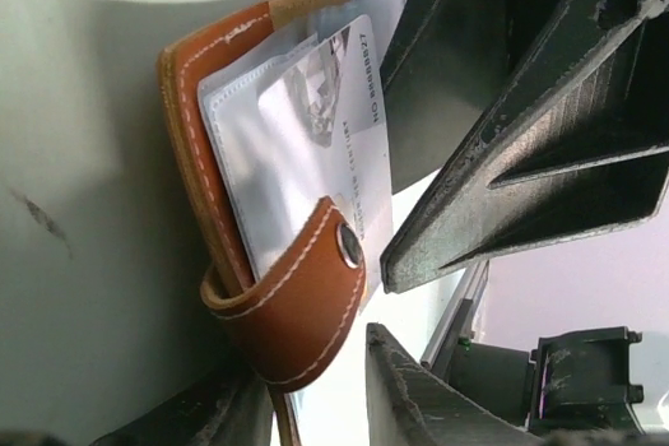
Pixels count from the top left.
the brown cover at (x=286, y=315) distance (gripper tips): 0.051 m.
